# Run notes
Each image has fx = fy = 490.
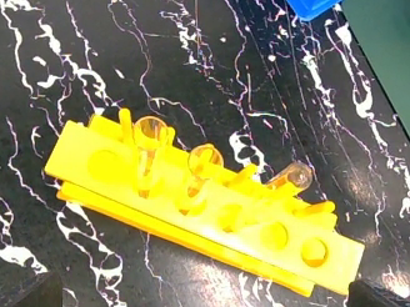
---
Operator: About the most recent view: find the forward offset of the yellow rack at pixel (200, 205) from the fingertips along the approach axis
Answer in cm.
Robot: 14.4 cm
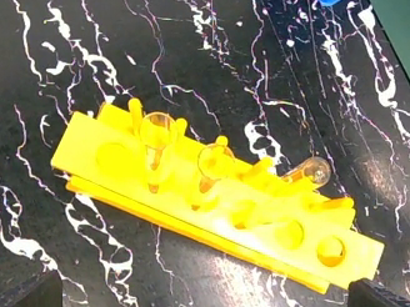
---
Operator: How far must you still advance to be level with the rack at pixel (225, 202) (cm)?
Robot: 13.9 cm
